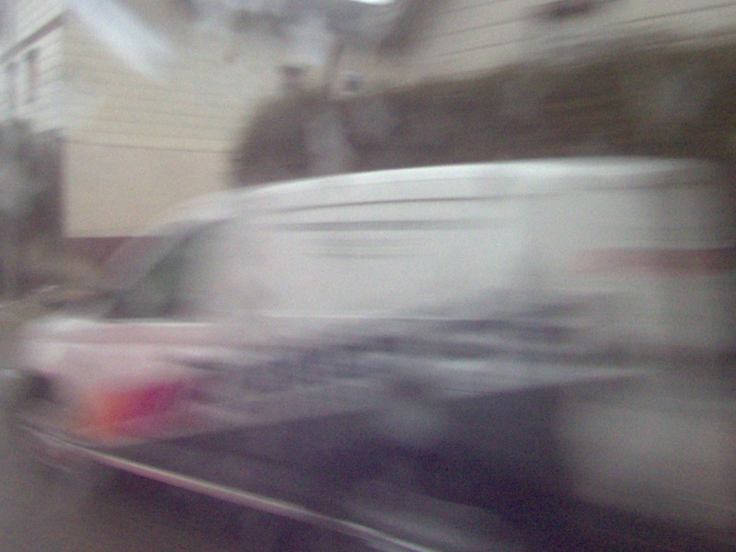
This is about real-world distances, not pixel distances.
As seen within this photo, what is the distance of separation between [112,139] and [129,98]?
1.01 meters

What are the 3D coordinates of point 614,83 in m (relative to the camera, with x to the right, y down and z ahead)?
(1.94, -1.48, 5.71)

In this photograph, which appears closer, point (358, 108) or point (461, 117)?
point (461, 117)

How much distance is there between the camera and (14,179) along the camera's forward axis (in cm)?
1289

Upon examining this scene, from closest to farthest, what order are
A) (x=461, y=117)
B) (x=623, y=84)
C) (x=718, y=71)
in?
(x=718, y=71), (x=623, y=84), (x=461, y=117)

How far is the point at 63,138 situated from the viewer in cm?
1434

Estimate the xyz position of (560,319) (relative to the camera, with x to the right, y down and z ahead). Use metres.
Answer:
(0.64, 0.14, 2.47)

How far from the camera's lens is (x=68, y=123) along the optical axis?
14.4 metres

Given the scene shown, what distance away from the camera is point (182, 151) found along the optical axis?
638 inches

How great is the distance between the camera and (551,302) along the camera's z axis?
8.19 feet

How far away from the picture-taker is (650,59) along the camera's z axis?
18.2 feet

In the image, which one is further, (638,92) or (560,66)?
(560,66)

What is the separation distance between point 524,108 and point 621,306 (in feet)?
13.3

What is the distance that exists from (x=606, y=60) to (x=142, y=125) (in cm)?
1211

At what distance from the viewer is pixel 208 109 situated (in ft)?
54.4

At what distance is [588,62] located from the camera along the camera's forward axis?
5.95 m

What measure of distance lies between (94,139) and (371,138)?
969 cm

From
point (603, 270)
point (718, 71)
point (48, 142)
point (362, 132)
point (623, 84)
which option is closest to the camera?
point (603, 270)

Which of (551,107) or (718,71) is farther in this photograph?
(551,107)

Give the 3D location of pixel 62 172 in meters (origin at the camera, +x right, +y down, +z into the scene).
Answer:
(-6.51, -2.14, 14.26)

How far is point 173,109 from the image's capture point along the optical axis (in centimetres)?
1596

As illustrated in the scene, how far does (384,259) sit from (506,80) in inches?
151

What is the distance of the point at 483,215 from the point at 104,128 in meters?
14.0
